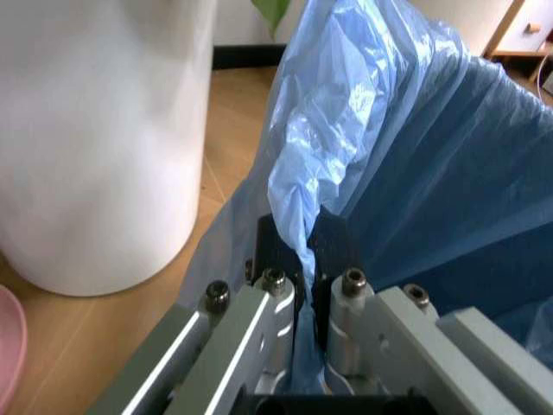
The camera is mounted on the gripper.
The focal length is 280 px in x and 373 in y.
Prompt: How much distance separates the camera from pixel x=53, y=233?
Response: 35.8 centimeters

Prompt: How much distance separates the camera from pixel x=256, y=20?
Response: 92.0 centimeters

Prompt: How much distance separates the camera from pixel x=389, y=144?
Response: 17.4 centimeters

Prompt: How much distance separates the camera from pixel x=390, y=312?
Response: 7.2 centimeters

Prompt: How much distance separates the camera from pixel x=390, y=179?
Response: 19.8 centimeters

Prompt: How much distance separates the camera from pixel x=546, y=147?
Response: 16.7 centimeters

